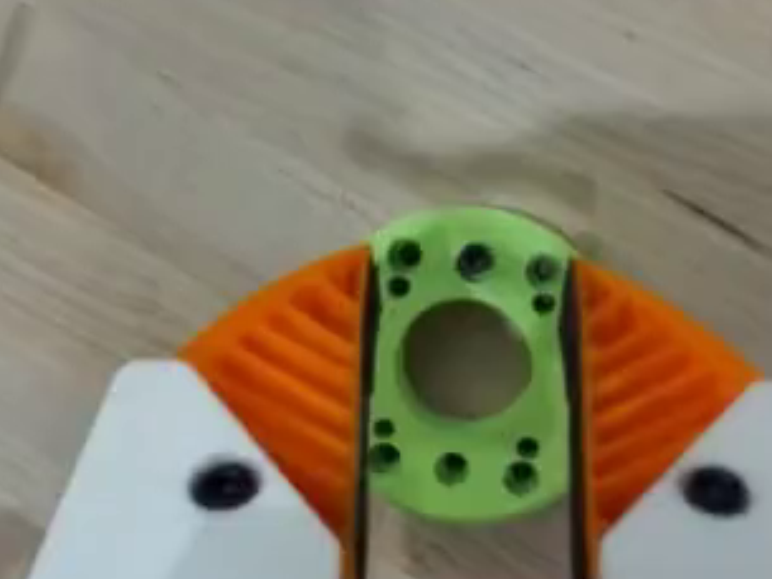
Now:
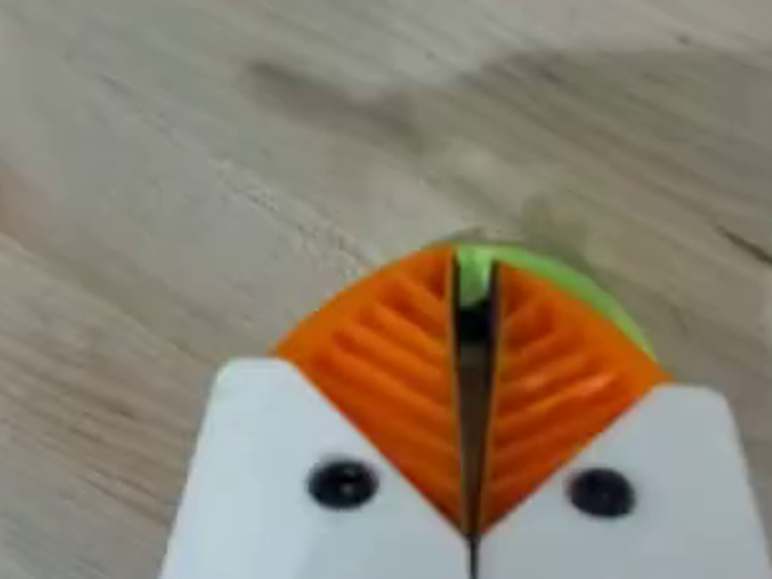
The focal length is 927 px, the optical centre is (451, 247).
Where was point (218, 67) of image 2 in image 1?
[252, 64]
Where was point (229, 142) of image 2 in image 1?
[260, 125]
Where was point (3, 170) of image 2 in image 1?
[76, 151]
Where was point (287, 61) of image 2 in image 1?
[308, 59]
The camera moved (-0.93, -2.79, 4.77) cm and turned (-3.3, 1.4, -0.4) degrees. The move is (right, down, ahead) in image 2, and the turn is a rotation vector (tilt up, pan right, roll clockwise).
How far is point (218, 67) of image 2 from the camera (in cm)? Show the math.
In image 1: (252, 64)
Lens distortion: small
Corrected for the turn = (252, 64) rotated by (3.3, -1.4, 0.4) degrees = (227, 5)
Shift in y = 5 - 67 = -62 px
Pixels from centre = 5 - 247 = -242 px
Depth = (focal length * move down - pixels from centre * move ahead) / shift = (927 * (-2.79) - (-242) * 4.77) / (-62) = (-2586.33 - (-1154.34)) / (-62) = -1431.99 / (-62) = 23.1 cm
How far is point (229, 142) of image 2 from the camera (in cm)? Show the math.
In image 1: (260, 125)
Lens distortion: small
Corrected for the turn = (260, 125) rotated by (3.3, -1.4, 0.4) degrees = (235, 68)
Shift in y = 68 - 142 = -74 px
Pixels from centre = 68 - 247 = -179 px
Depth = (focal length * move down - pixels from centre * move ahead) / shift = (927 * (-2.79) - (-179) * 4.77) / (-74) = (-2586.33 - (-853.83)) / (-74) = -1732.5 / (-74) = 23.4 cm
